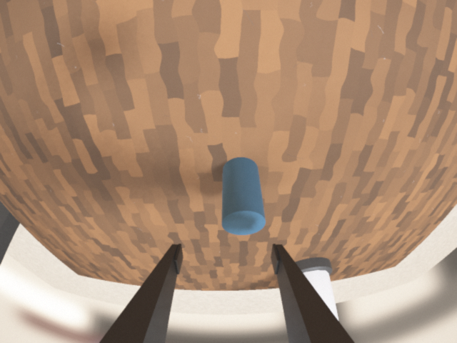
**Question:** How far left or right, up or down, and forward or back must the fingertips move to reach the cylinder at (242,197)?
**Answer:** Right by 1.0 centimeters; up by 2.1 centimeters; forward by 3.0 centimeters.

**Question:** How far should I advance the hand so its fingertips are level with the surface at (334,176)?
**Answer:** 7.9 centimeters.

**Question:** Check whether the surface at (452,94) sits less than 14 centimeters away from the jaw tips. (Y/N)
**Answer:** N.

